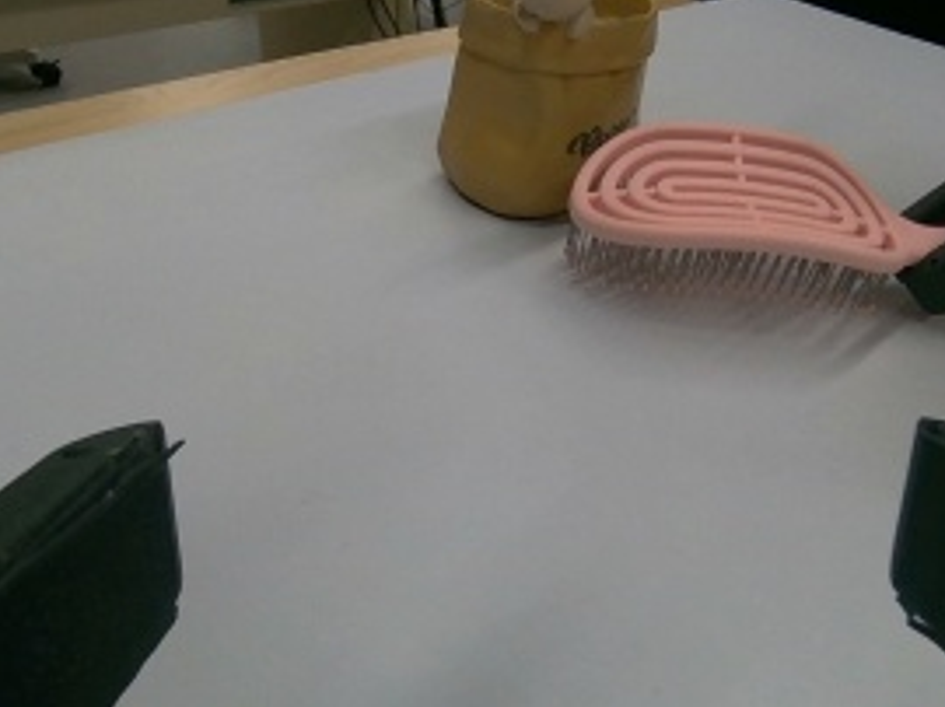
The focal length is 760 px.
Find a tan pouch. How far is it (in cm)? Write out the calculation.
Position in the image: (544, 85)
Edge pixels: (453, 78), (636, 113)
Size in the image = √((636 - 453)² + (113 - 78)²) = 186 px
True size ≈ 7.5 cm
Distance from the camera = focal length · true size / size in the image = 760 · 7.5 / 186 = 30.6 cm
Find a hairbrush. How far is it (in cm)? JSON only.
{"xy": [715, 208], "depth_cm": 27.1}
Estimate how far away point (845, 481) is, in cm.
21.9
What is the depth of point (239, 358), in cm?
24.1
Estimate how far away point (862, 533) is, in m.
0.20
